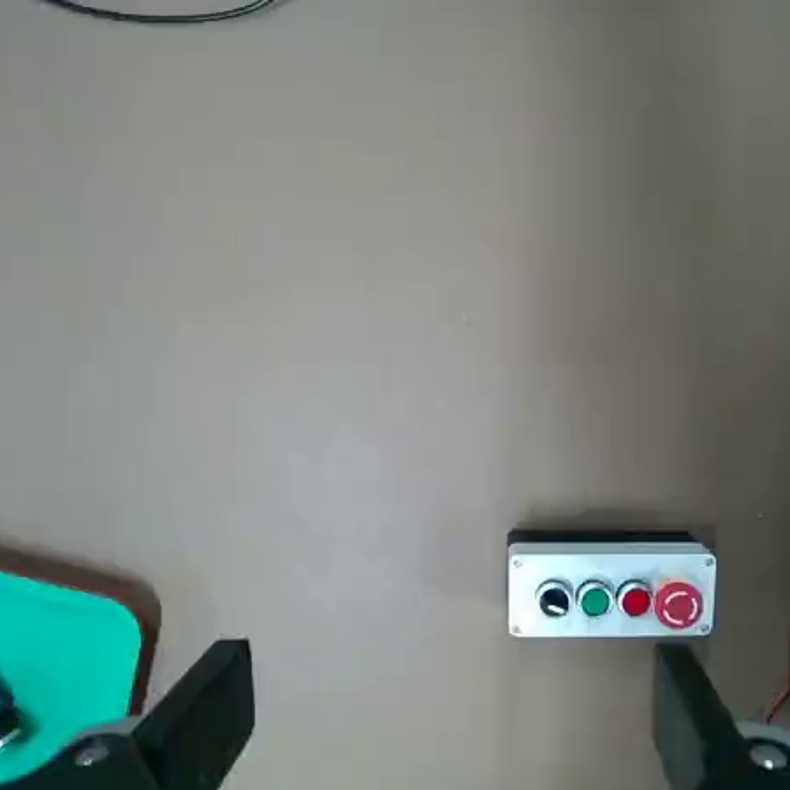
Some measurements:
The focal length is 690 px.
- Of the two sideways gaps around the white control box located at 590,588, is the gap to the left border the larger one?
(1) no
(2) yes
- 2
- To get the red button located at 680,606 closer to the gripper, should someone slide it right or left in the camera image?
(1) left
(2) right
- 1
